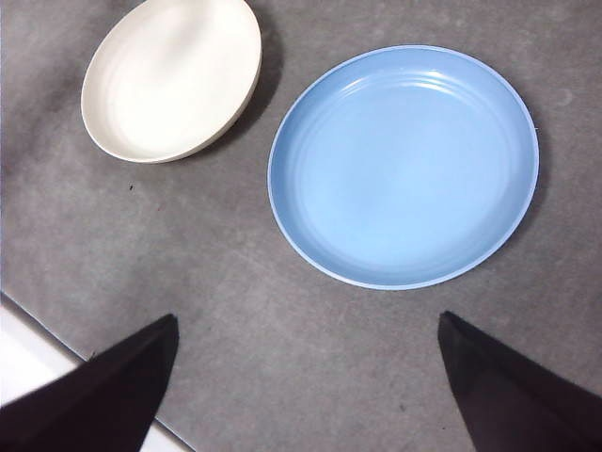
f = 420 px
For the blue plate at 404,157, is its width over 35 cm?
No
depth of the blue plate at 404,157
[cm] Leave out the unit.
34.1
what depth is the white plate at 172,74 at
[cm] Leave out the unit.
43.5
